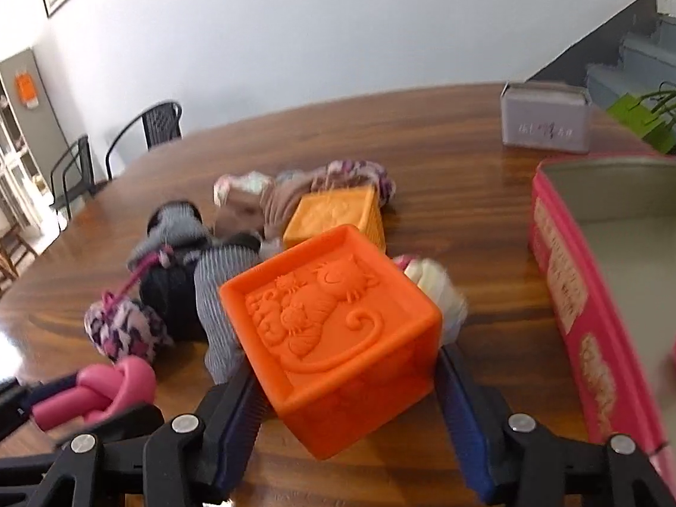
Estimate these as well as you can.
Seen from the camera, which is farther off, the pink tin box or the orange embossed cube at (337, 334)? Use a full sentence. -> Looking at the pink tin box and the orange embossed cube at (337, 334), the one further back is the pink tin box.
Set the gripper width for the orange embossed cube at (337, 334): how wide is it in mm? Use a full sentence. -> To fit around the orange embossed cube at (337, 334), the fingers should spread 50 mm.
